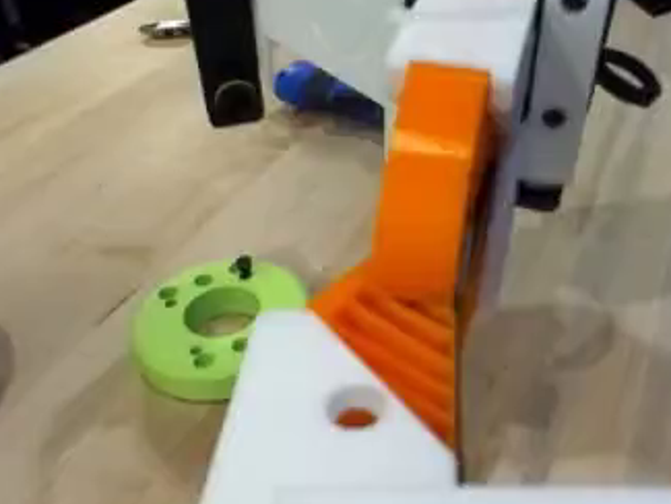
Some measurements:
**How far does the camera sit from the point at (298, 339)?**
0.158 m

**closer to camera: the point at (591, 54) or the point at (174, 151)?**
the point at (591, 54)

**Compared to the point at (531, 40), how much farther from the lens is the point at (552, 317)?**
0.204 m

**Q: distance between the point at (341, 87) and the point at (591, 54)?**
0.383 m

